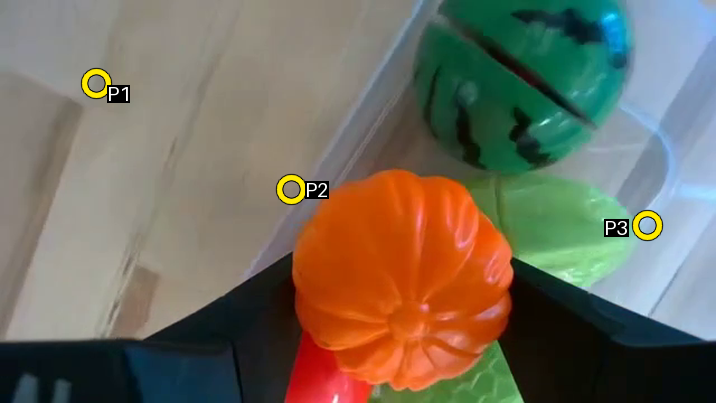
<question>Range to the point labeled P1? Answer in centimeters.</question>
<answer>14.8 centimeters</answer>
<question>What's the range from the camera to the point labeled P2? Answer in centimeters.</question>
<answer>15.4 centimeters</answer>
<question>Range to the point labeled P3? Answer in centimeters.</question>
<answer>15.4 centimeters</answer>
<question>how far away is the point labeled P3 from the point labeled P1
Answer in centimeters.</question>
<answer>23.9 centimeters</answer>
